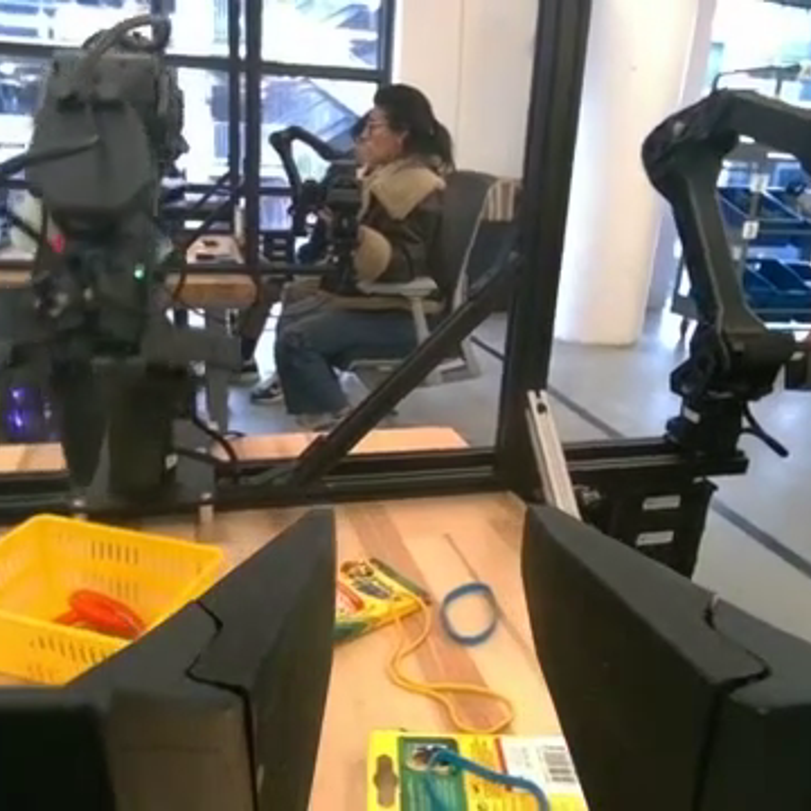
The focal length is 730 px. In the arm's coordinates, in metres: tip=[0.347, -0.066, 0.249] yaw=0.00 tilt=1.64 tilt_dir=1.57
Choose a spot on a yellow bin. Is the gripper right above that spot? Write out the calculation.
Yellow bin: at (145, 555)
Going straight down, the gripper lands: below the picture
Error right in the picture ≈ -0.165 m
Error up in the picture ≈ 0.366 m
Picture right, in the arm's axes = (cos(yaw), sin(yaw)) = (cos(0.00), sin(0.00)) = (1.000, 0.000)
Picture up, in the arm's axes = (-sin(yaw), cos(yaw)) = (0.000, 1.000)
Move = error right * picture right + error up * picture up = -0.165 * (1.000, 0.000) + 0.366 * (0.000, 1.000) = (-0.165, 0.366) m
Target = tip + move = (0.347, -0.066) + (-0.165, 0.366) = (0.182, 0.300) m
Length of the move = sqrt((-0.165)^2 + 0.366^2) = 0.401 m
Lined up (within 0.02 m)? 0.401 >= 0.02, so no
